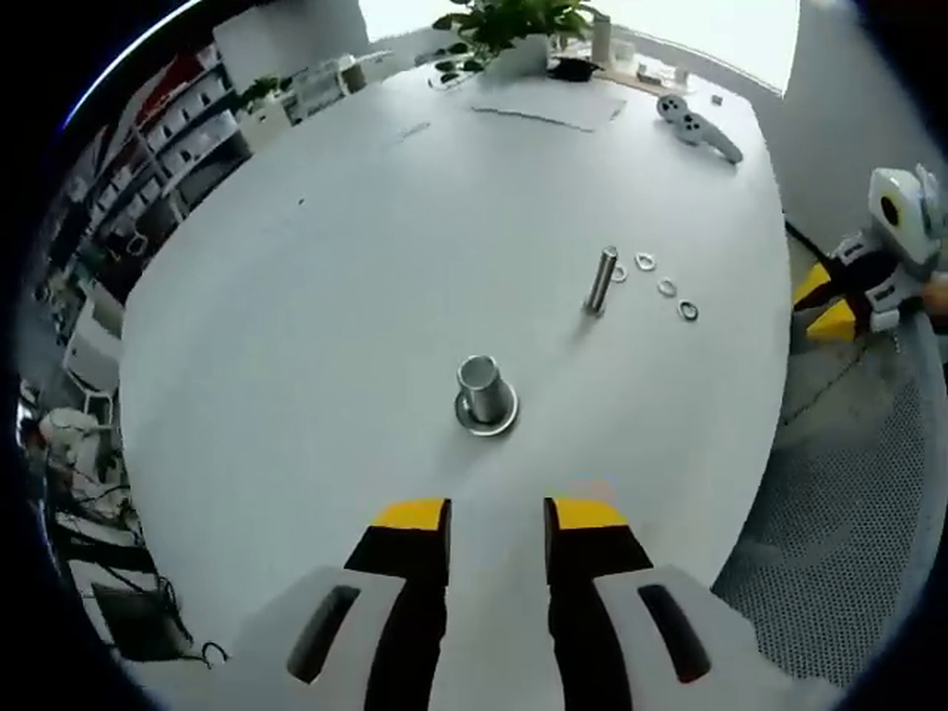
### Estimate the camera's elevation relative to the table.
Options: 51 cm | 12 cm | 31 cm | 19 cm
19 cm

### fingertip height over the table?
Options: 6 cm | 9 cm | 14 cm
6 cm

